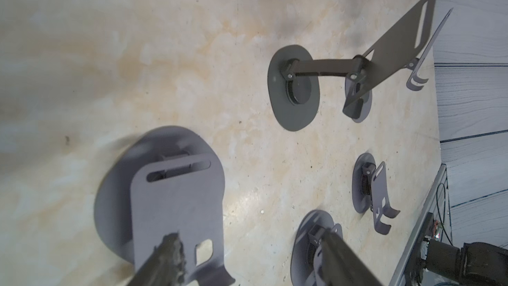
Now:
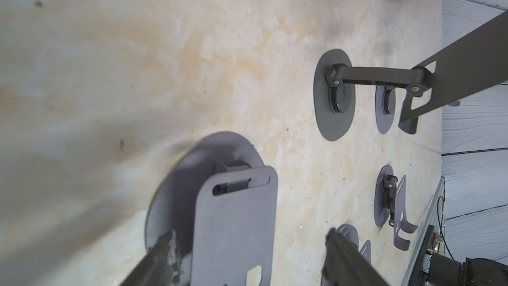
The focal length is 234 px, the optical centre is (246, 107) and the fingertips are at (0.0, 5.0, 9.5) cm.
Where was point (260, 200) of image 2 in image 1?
[201, 182]
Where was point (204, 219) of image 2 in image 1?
[141, 201]
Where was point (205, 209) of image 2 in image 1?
[140, 193]
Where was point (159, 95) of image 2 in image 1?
[100, 97]
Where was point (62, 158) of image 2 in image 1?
[13, 152]
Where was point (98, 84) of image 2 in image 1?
[42, 91]
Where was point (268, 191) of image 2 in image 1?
[208, 175]
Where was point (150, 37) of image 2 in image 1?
[88, 49]
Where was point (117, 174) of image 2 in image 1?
[65, 164]
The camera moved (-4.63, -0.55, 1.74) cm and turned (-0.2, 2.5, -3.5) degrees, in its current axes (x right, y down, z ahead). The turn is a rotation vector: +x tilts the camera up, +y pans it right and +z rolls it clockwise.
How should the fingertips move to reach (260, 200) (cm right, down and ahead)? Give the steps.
In image 1: (201, 182)
Lens distortion: small
Corrected for the turn = (201, 182) rotated by (0.2, -2.5, 3.5) degrees = (186, 179)
Parallax in x = 186 − 260 = -74 px
Pixels from centre = 186 − 246 = -60 px
Depth = (focal length × move right − pixels from centre × move ahead) ÷ parallax = (234 × (-4.63) − (-60) × 1.74) ÷ (-74) = (-1083.42 − (-104.4)) ÷ (-74) = -979.02 ÷ (-74) = 13.2 cm
Right of the camera ≈ 0.8 cm
Down from the camera ≈ 4.9 cm
Offset = (right, down, depth) − fingertips = (0.8, 4.9, 13.2) − (0.0, 5.0, 9.5) = (0.8, -0.1, 3.7) cm
Between the fingers? no
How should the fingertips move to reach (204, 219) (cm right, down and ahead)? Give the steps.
In image 1: (141, 201)
Lens distortion: small
Corrected for the turn = (141, 201) rotated by (0.2, -2.5, 3.5) degrees = (123, 195)
Parallax in x = 123 − 204 = -81 px
Pixels from centre = 123 − 246 = -123 px
Depth = (focal length × move right − pixels from centre × move ahead) ÷ parallax = (234 × (-4.63) − (-123) × 1.74) ÷ (-81) = (-1083.42 − (-214.02)) ÷ (-81) = -869.4 ÷ (-81) = 10.7 cm
Right of the camera ≈ -1.9 cm
Down from the camera ≈ 4.8 cm
Offset = (right, down, depth) − fingertips = (-1.9, 4.8, 10.7) − (0.0, 5.0, 9.5) = (-1.9, -0.2, 1.2) cm
Between the fingers? maybe
